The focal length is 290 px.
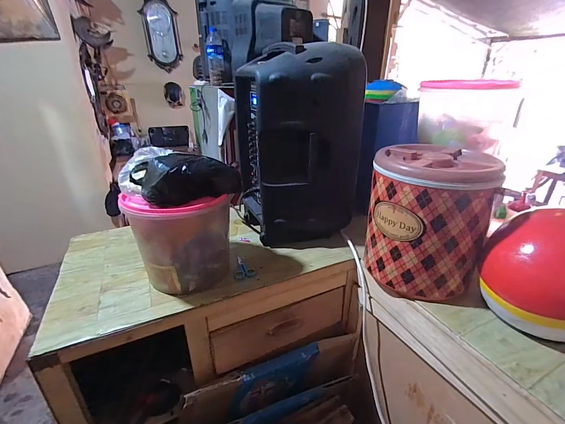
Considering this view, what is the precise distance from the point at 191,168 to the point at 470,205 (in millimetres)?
586

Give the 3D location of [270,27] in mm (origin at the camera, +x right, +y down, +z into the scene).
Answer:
(-51, -743, 1178)

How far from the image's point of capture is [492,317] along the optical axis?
0.64 meters

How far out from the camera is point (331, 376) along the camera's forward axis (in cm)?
95.0

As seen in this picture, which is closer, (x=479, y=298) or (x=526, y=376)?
(x=526, y=376)

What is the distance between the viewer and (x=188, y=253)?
27.94 inches

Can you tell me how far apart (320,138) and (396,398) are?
792 millimetres

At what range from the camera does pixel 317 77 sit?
72.1 centimetres

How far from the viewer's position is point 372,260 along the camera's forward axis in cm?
75.5

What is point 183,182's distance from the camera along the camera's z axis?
636mm

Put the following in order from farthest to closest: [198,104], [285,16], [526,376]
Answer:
[198,104]
[285,16]
[526,376]

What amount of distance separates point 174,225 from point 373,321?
0.63 m

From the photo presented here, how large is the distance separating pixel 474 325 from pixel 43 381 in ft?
2.96

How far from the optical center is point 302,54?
726 millimetres

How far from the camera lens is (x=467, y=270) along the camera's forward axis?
65.8cm

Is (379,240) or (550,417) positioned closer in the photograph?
(550,417)

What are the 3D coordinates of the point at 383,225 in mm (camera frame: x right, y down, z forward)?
(240, 32, 689)

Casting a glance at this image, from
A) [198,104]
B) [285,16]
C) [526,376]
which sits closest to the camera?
[526,376]

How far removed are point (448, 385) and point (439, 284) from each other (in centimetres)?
23.2

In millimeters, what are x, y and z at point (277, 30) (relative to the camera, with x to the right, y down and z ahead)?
(-22, -727, 1170)

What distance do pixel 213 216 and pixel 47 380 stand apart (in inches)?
18.44

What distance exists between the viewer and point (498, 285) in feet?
1.97

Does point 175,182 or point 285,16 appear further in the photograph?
point 285,16
